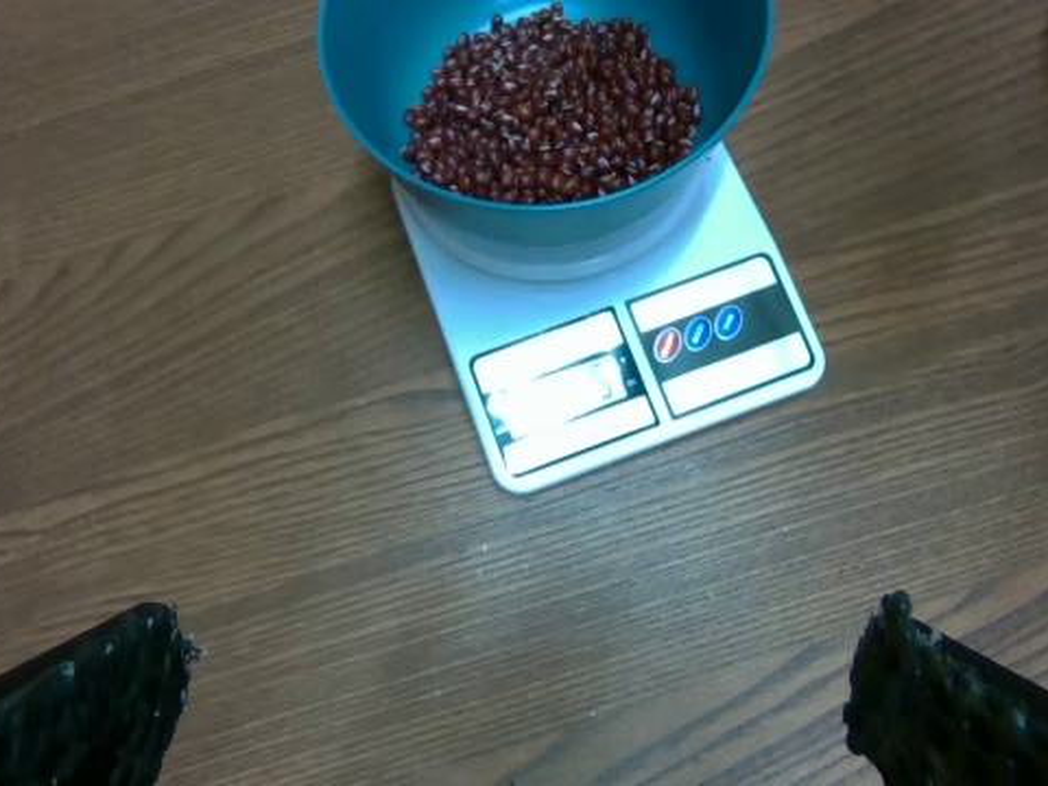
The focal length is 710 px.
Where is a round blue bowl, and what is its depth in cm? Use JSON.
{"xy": [385, 36], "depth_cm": 29.6}
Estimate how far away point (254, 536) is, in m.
0.315
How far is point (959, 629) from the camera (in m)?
0.288
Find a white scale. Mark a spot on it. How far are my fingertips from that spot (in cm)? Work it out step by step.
Where the fingertips would meet: at (524, 645), depth ~ 9.5 cm
White scale: at (627, 339), depth ~ 30.9 cm
Ahead = object depth - fingertip depth = 30.9 - 9.5 = 21.4 cm
Right of the fingertips ~ 4.3 cm
Down from the fingertips ~ -5.8 cm
Distance = sqrt(ahead**2 + right**2 + down**2) = sqrt(21.4**2 + 4.3**2 + (-5.8)**2) = 22.6 cm
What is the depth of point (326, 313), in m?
0.344
